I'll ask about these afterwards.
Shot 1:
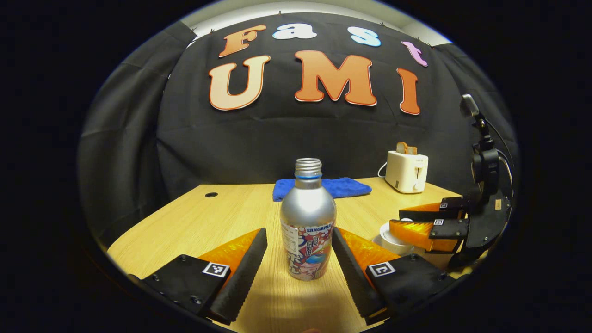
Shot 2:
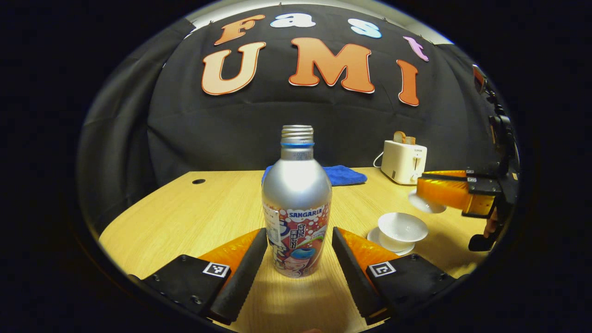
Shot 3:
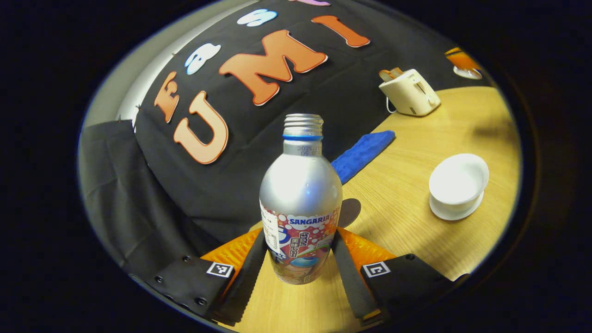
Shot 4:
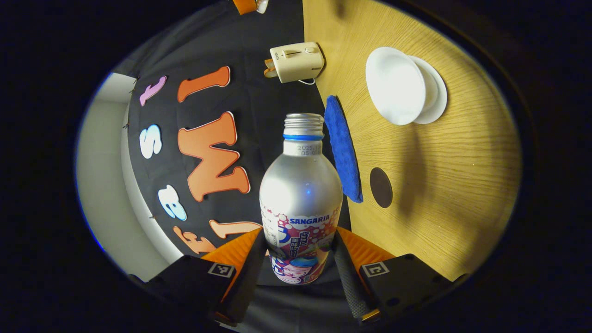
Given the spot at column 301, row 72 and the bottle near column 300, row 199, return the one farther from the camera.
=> The spot at column 301, row 72 is more distant.
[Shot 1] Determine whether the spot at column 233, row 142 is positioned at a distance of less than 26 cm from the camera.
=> No.
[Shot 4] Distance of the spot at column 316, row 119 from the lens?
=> The camera is 9.1 cm from the spot at column 316, row 119.
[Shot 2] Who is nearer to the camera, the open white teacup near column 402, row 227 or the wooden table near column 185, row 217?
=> The open white teacup, I think.
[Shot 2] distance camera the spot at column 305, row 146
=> I'd say 10.6 cm.
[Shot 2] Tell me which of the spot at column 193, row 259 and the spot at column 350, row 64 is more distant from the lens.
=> The spot at column 350, row 64 sits farther back.
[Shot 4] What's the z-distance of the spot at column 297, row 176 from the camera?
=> About 9.0 cm.
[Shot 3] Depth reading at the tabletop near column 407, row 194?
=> Around 19.1 cm.
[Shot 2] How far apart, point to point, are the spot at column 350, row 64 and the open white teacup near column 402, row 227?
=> Straight line: 63.1 cm.
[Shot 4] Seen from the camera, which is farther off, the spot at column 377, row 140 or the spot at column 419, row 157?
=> the spot at column 377, row 140
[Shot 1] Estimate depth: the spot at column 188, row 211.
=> Estimated at 33.9 cm.
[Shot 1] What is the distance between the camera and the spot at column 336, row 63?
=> Somewhere near 45.9 cm.
